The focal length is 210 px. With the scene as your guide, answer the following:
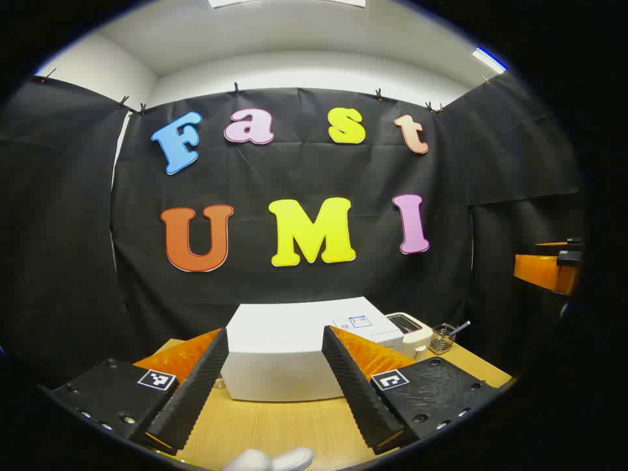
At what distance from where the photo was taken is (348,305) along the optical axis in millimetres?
533

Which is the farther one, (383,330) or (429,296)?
(429,296)

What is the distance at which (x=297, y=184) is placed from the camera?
810mm

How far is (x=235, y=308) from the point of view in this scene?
2.330 ft

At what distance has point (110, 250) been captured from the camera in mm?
530

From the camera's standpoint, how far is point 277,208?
78.6 cm

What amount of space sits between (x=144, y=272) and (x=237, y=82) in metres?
1.134

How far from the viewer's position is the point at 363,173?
2.845ft

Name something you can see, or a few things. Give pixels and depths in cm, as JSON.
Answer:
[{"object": "shut microwave", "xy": [288, 356], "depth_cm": 32.0}]

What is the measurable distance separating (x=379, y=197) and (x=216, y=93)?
99.2 centimetres

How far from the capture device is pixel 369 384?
2.73 inches

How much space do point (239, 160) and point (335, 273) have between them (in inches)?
25.50

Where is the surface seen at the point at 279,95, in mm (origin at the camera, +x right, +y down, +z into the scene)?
(-136, -785, 806)

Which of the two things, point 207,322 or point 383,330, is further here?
point 207,322

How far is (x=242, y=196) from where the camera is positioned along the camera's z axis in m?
0.758

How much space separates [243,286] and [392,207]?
0.721 meters

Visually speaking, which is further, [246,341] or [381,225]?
[381,225]

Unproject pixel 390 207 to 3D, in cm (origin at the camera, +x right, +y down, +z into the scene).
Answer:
(34.1, -14.0, 87.0)
